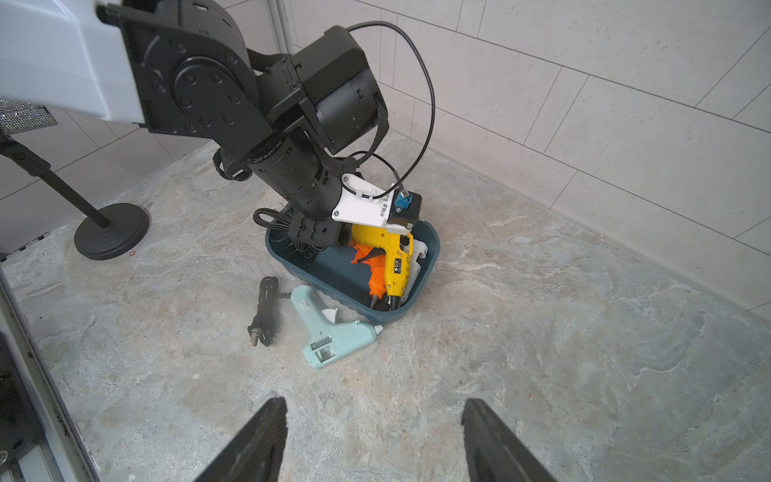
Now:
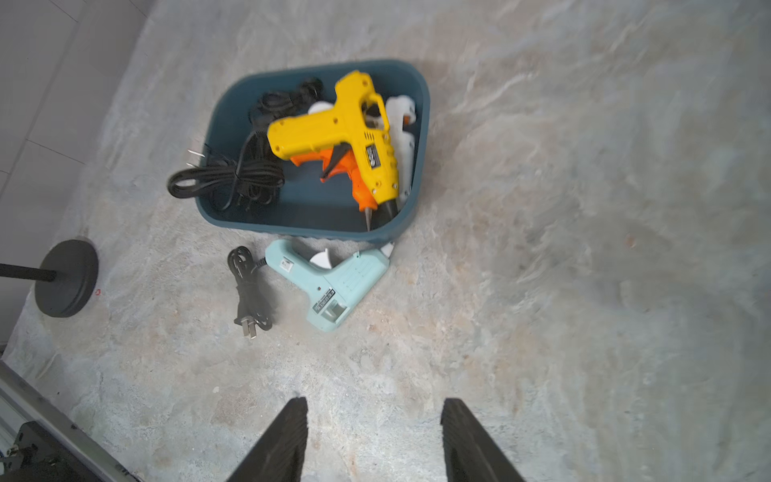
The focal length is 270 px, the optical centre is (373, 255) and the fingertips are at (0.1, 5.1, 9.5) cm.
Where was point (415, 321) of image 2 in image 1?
[377, 389]
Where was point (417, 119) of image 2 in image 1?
[427, 258]
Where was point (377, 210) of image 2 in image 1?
[381, 299]
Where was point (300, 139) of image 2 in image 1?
[356, 233]
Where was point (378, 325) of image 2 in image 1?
[350, 380]
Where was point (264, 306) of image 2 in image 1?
[272, 327]
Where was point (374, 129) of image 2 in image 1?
[403, 251]
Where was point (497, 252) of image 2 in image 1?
[448, 365]
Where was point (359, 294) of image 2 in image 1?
[347, 350]
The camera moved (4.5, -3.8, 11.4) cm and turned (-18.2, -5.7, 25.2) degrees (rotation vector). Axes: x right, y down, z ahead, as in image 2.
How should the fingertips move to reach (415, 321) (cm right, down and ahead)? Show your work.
Match in image 1: (377, 389)
Lens distortion: small, but non-square pixels can throw off triangulation
Estimated depth ≈ 27.3 cm
Right of the camera ≈ 4.2 cm
Down from the camera ≈ 6.2 cm
From the fingertips = (right, down, depth) − fingertips = (4.2, 6.2, 27.3) − (0.1, 5.1, 9.5) = (4.1, 1.1, 17.8) cm
If I closed now, would that point be between the fingertips? no
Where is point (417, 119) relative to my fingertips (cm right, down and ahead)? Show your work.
Match in image 1: (427, 258)
Lens distortion: small, but non-square pixels can throw off triangulation
Estimated depth ≈ 27.5 cm
Right of the camera ≈ 4.4 cm
Down from the camera ≈ -12.9 cm
From the fingertips = (right, down, depth) − fingertips = (4.4, -12.9, 27.5) − (0.1, 5.1, 9.5) = (4.3, -18.0, 18.0) cm
If I closed now, would that point be between the fingertips? no
